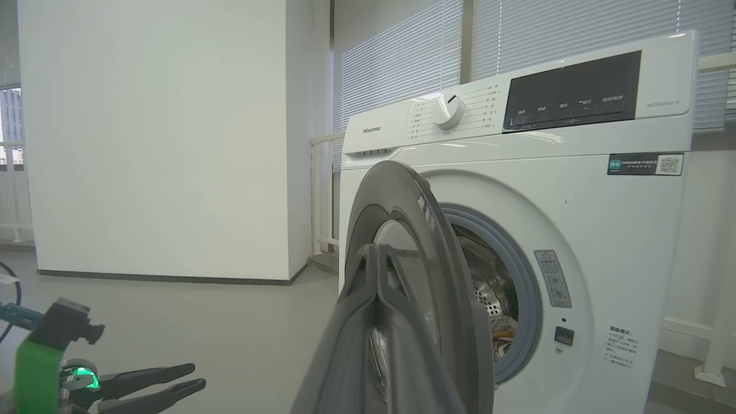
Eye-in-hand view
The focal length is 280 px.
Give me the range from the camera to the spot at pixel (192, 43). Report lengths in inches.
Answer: 54.6 inches
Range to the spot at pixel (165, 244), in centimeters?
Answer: 150.5 centimeters
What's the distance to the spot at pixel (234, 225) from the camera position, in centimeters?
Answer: 153.2 centimeters
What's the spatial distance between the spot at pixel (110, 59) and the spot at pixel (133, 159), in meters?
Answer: 0.523 meters
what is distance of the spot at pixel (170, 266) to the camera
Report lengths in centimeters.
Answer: 151.5 centimeters
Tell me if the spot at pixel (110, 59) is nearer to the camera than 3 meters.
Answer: yes
